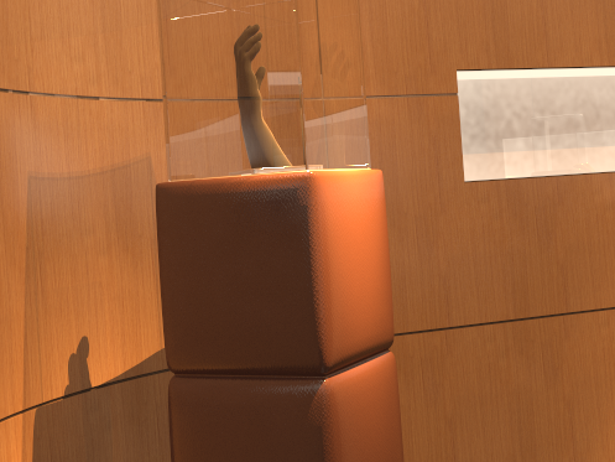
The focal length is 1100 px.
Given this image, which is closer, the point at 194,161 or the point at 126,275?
the point at 194,161

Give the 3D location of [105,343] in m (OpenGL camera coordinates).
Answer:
(-0.58, -0.32, -3.20)

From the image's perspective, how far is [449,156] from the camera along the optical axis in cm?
394

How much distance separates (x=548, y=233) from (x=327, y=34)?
1.66 metres

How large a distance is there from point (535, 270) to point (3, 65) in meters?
2.14

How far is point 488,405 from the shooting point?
4.01m

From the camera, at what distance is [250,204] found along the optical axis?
265 centimetres

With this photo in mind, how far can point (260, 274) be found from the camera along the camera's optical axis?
104 inches

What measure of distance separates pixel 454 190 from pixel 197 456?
5.25 feet

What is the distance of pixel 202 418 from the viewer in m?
2.75

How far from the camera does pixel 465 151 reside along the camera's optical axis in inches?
157

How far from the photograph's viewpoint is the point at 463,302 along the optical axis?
156 inches

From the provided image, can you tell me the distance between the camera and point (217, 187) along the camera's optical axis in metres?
2.70

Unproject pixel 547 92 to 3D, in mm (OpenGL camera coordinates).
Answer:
(901, 521, -4108)

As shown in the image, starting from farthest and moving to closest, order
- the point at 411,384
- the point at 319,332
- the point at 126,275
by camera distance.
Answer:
the point at 411,384 > the point at 126,275 > the point at 319,332

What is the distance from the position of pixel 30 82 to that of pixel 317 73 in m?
0.81

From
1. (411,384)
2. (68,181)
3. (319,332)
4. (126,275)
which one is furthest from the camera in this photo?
(411,384)

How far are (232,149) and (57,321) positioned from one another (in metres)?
0.74

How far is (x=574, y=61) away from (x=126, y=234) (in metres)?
1.89

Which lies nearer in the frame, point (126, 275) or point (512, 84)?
point (126, 275)

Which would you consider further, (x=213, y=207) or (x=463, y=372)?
(x=463, y=372)

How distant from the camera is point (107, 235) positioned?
3.22 meters

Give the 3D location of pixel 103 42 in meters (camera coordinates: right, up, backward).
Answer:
(-0.61, 0.56, -3.23)
